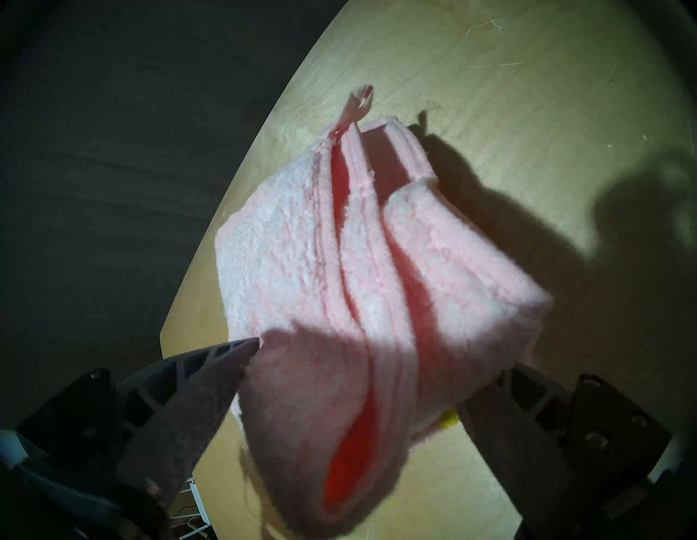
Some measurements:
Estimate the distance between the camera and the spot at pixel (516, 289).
roughly 7.1 centimetres
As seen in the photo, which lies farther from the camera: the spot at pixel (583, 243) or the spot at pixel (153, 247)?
the spot at pixel (153, 247)
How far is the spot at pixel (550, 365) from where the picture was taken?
roughly 12.8 centimetres
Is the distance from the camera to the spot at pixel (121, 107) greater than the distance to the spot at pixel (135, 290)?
no
